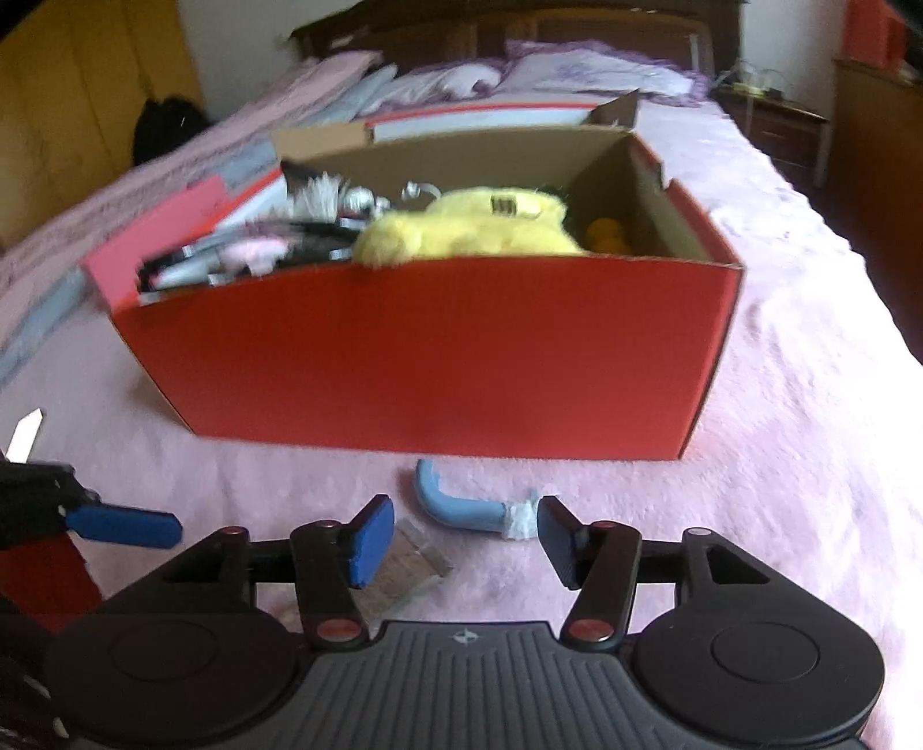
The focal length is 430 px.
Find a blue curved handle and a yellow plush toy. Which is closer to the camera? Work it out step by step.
Blue curved handle: at (453, 511), depth ≈ 19.5 cm
Yellow plush toy: at (482, 220), depth ≈ 16.1 cm
Compare the depths: 16.1 < 19.5
Closer: yellow plush toy
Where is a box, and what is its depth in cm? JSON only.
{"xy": [526, 357], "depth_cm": 17.7}
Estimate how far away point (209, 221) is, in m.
0.270
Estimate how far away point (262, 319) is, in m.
0.183
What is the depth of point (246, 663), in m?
0.044
